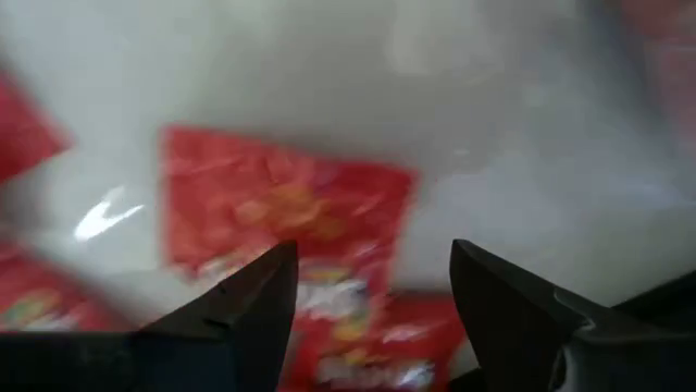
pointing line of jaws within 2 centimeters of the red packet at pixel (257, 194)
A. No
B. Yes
A
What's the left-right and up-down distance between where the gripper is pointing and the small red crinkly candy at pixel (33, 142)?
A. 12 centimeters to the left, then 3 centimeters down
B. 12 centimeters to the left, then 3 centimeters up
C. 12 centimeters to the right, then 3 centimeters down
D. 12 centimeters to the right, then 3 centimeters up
B
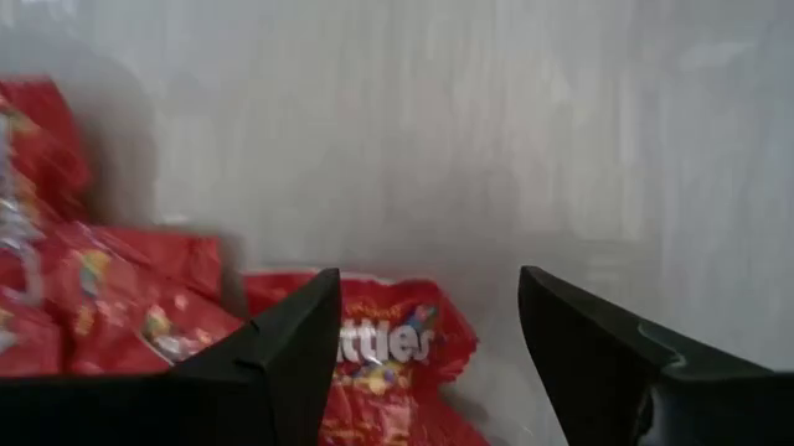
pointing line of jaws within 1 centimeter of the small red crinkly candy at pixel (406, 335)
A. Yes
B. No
B
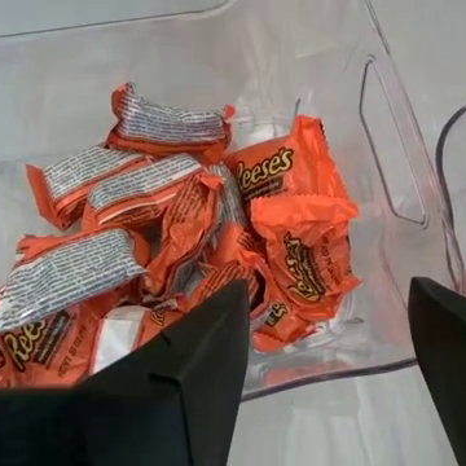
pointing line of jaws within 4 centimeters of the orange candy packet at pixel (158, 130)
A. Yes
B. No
B
